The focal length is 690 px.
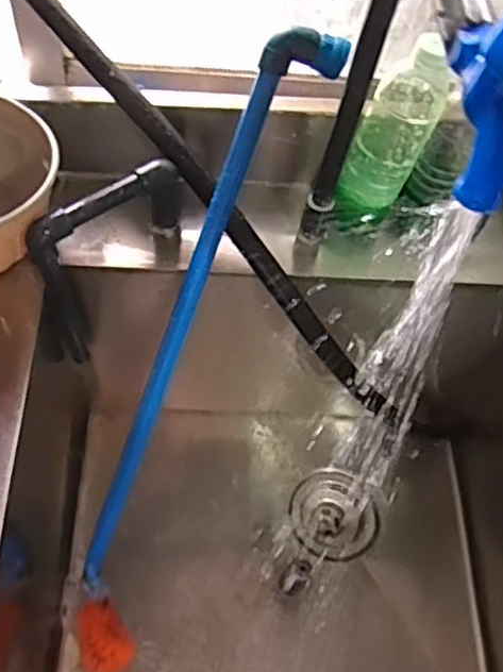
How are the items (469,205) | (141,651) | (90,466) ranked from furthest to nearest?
(90,466), (141,651), (469,205)

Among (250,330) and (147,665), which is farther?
(250,330)

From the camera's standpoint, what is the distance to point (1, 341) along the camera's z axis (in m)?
0.686

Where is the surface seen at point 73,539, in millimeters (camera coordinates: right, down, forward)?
(-229, 261, 880)

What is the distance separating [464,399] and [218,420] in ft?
1.120

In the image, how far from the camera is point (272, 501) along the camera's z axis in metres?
0.943

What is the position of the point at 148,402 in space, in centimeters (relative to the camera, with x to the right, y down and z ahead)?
(-11.0, 7.0, 73.0)

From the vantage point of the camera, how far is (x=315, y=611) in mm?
881

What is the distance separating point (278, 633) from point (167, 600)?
14.3 centimetres

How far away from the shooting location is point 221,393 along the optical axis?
98.8 cm

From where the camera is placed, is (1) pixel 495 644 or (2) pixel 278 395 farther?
(2) pixel 278 395

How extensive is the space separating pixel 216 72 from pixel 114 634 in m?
0.664

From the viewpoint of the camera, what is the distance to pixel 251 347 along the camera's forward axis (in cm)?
98.7

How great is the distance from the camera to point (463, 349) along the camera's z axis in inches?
38.11

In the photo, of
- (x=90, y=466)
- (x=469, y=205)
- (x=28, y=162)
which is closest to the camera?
(x=469, y=205)

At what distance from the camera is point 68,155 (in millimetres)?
703

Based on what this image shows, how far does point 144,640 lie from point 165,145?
1.934ft

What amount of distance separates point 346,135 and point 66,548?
2.028 feet

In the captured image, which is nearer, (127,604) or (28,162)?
(28,162)

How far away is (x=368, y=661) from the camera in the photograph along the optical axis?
0.863 metres

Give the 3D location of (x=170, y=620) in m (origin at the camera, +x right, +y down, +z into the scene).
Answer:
(-0.101, 0.352, 0.861)

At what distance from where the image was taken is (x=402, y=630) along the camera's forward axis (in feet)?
2.894

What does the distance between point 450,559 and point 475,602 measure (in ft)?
0.186
